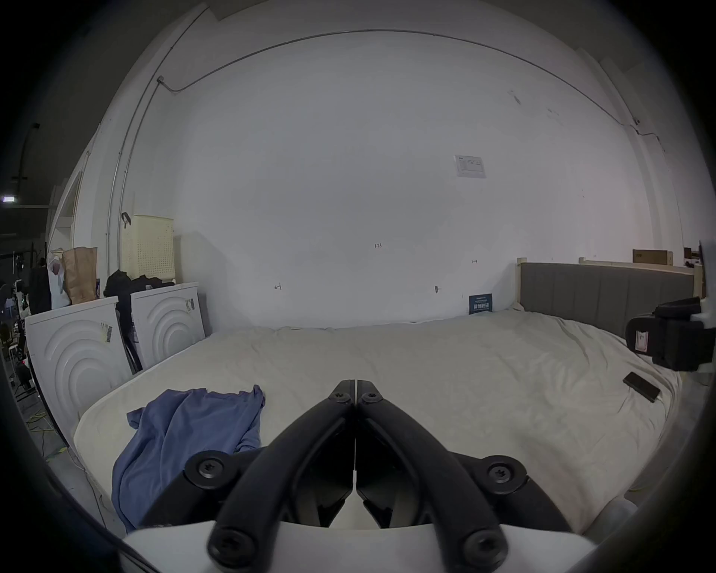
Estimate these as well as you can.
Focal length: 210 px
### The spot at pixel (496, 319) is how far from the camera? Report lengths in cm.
That's 99.7 cm.

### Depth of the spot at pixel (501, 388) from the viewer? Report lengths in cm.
I'd say 44.8 cm.

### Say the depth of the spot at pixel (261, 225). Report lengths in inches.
Somewhere near 48.5 in.

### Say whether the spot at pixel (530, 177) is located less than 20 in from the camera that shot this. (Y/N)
N.

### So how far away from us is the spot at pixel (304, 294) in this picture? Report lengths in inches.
It's about 49.7 in away.

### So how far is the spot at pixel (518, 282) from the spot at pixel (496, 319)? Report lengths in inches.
I get 14.3 in.

